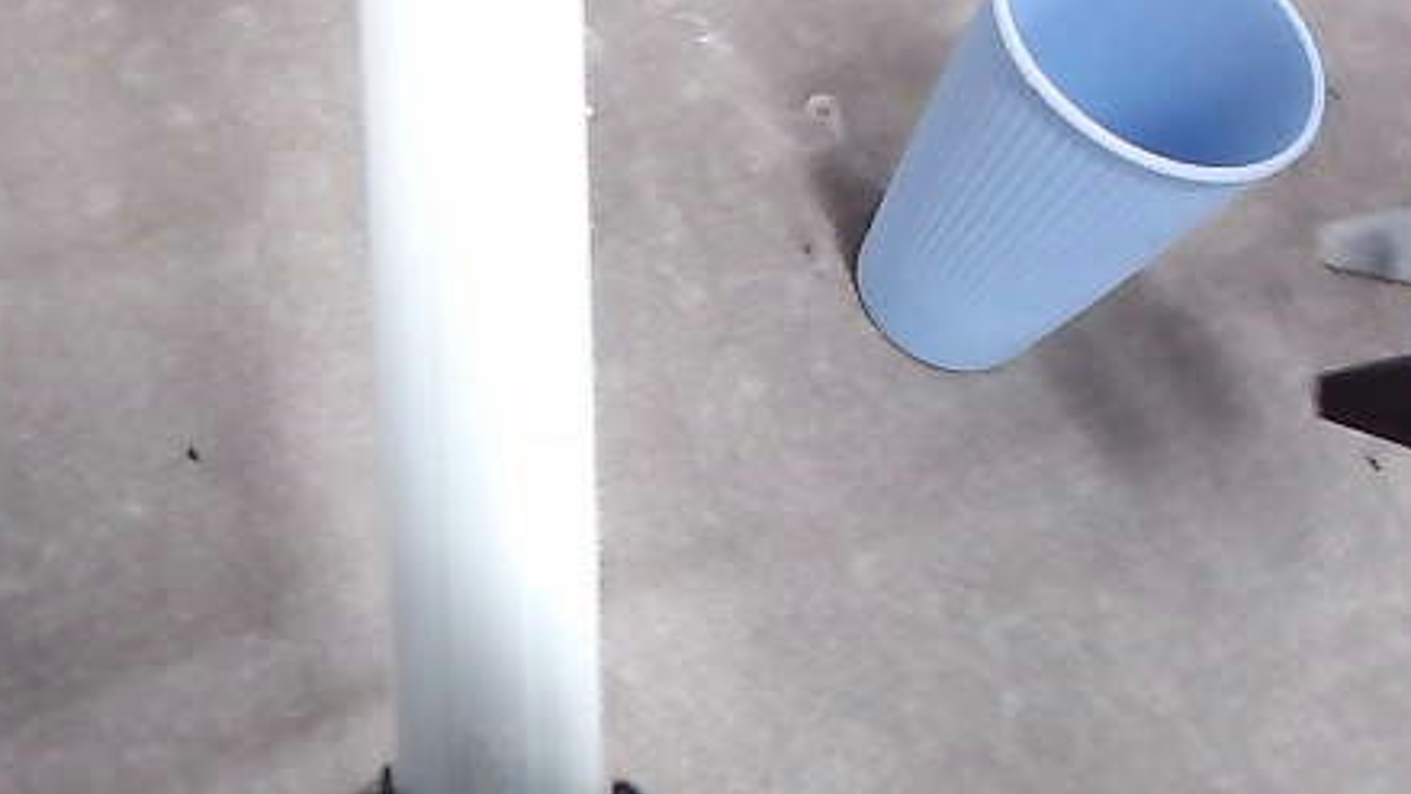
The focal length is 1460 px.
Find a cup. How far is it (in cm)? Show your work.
Location: (1136, 72)
Edge pixels: (941, 85), (1210, 215)
Apparent size = √((1210 - 941)² + (215 - 85)²) = 299 px
True size ≈ 6.8 cm
Distance from the camera = focal length × true size / apparent size = 1460 × 6.8 / 299 = 33.2 cm
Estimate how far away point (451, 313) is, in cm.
11.2
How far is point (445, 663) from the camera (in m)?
0.116
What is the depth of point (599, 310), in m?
0.408
